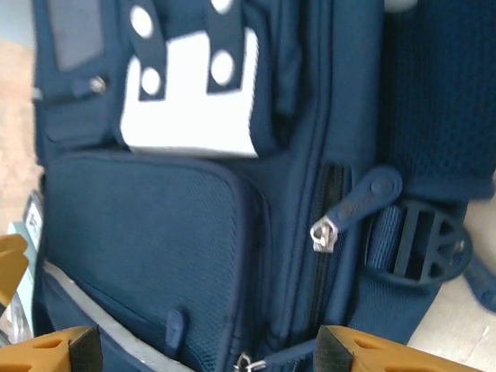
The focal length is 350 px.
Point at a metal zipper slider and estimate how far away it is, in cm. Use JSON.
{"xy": [379, 189], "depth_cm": 13.4}
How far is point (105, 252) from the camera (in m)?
0.257
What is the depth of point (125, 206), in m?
0.238
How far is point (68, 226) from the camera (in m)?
0.295
